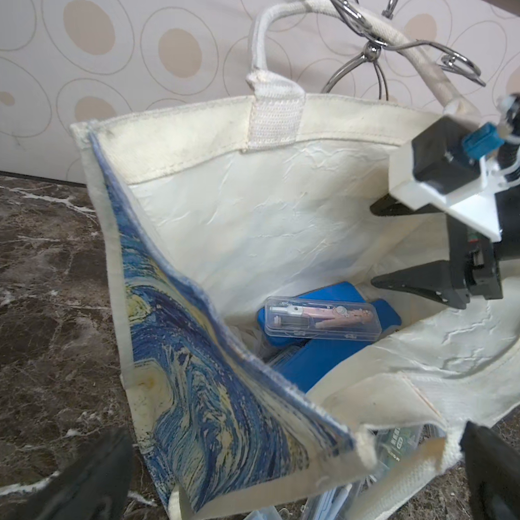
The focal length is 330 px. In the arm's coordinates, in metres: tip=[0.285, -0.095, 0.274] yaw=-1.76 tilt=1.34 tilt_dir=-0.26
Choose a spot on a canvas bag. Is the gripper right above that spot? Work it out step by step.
Canvas bag: at (212, 230)
Where the gripper would land: (297, 444)
Offset right in the picture: about -0.044 m
Offset up in the picture: about 0.147 m
Picture right, in the arm's axes = (cos(yaw), sin(yaw)) = (cos(-1.76), sin(-1.76)) = (-0.188, -0.982)
Picture up, in the arm's axes = (-sin(yaw), cos(yaw)) = (0.982, -0.188)
Move = offset right * picture right + offset up * picture up = -0.044 * (-0.188, -0.982) + 0.147 * (0.982, -0.188) = (0.153, 0.016) m
New position = tip + move = (0.285, -0.095) + (0.153, 0.016) = (0.438, -0.079) m
Distance to move = sqrt(0.153^2 + 0.016^2) = 0.154 m
Lined up (within 0.02 m)? 0.154 >= 0.02, so no
